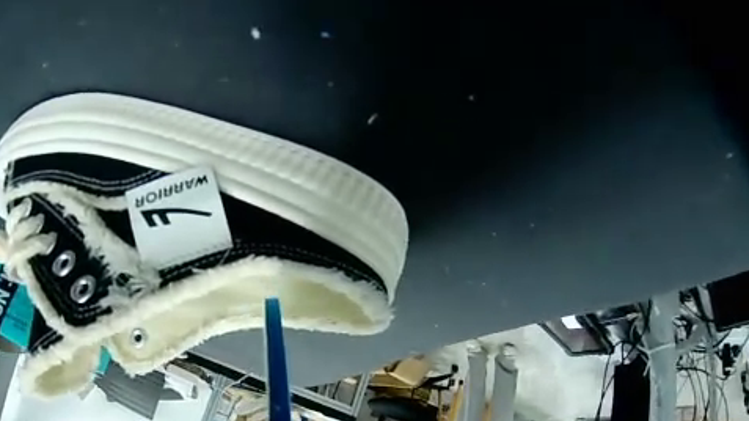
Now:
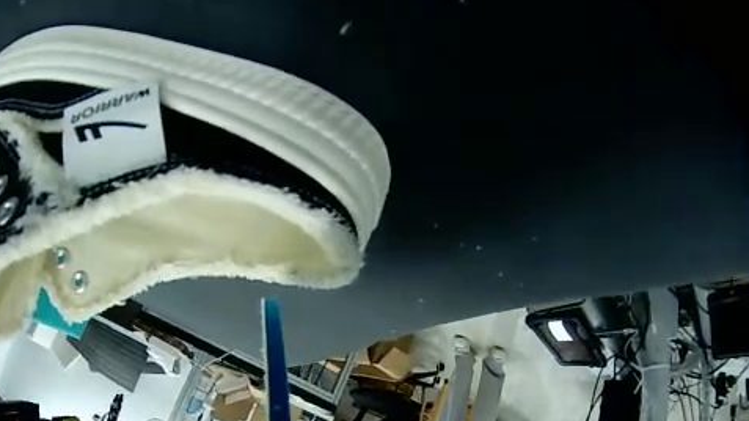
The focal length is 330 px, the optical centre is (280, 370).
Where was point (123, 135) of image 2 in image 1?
[191, 222]
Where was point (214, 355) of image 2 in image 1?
[233, 379]
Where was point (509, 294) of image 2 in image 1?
[511, 317]
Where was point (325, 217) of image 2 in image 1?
[365, 286]
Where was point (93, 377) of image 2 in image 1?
[110, 407]
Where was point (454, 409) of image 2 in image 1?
[471, 409]
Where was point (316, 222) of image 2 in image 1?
[357, 290]
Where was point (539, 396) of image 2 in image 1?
[553, 387]
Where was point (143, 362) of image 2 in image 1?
[160, 388]
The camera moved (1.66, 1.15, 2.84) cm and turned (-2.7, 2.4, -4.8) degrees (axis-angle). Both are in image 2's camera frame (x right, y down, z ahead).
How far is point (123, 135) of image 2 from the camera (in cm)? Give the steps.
Same point in image 1: (191, 222)
Lens distortion: too large to triangulate
Depth by eye: about 7.3 cm
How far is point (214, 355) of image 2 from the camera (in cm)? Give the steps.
Same point in image 1: (233, 379)
Lens distortion: small
Corrected for the turn = (233, 379) rotated by (2.7, -2.4, 4.8) degrees = (219, 359)
Shift in x = 219 - 214 = 5 px, too small to triangulate
Depth by eye: about 145.4 cm
